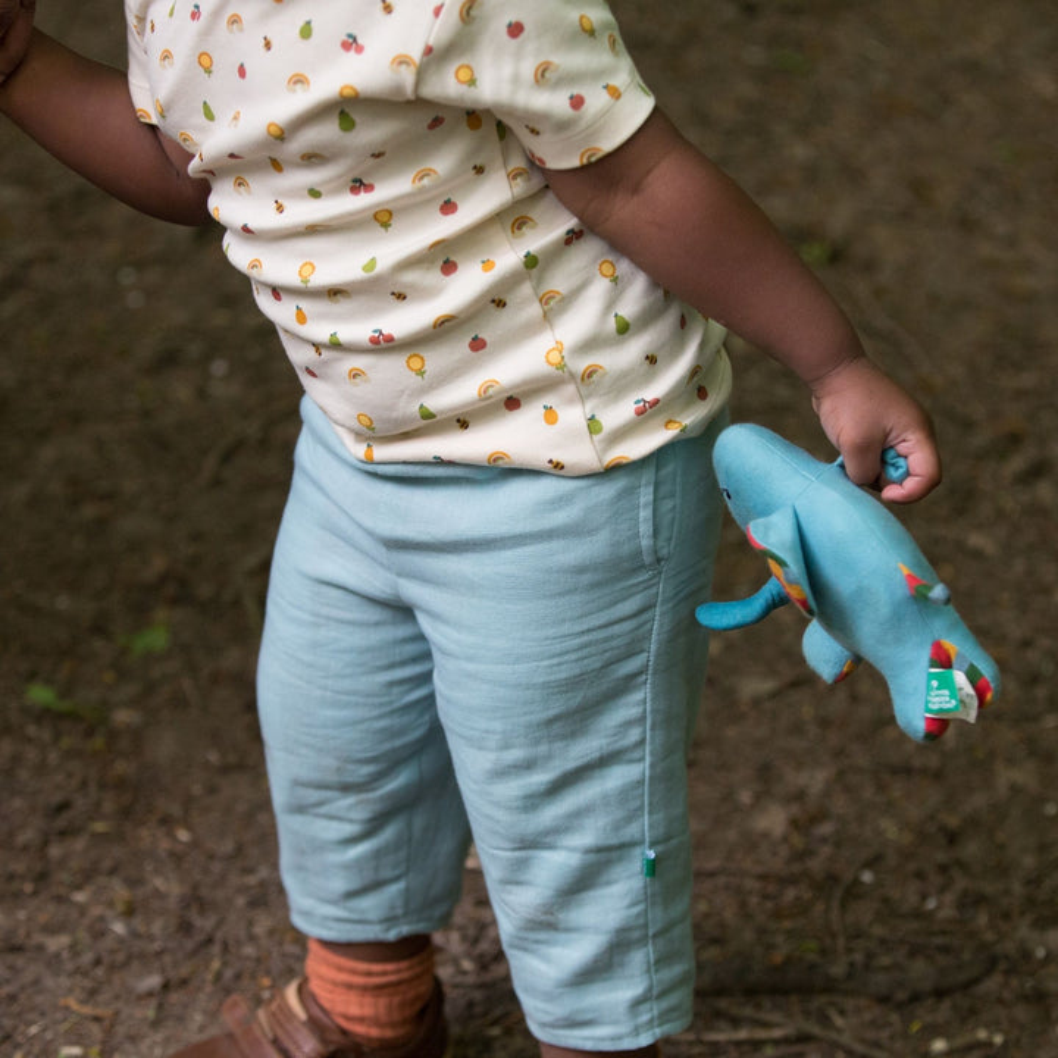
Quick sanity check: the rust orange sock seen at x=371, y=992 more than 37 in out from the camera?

yes

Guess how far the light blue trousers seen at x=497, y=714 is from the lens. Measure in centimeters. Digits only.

128.5

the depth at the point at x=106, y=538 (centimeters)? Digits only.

210.4

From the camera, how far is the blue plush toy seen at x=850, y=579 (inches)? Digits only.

45.6

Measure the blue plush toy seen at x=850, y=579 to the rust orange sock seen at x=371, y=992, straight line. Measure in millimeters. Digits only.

497

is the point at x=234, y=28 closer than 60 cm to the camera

no

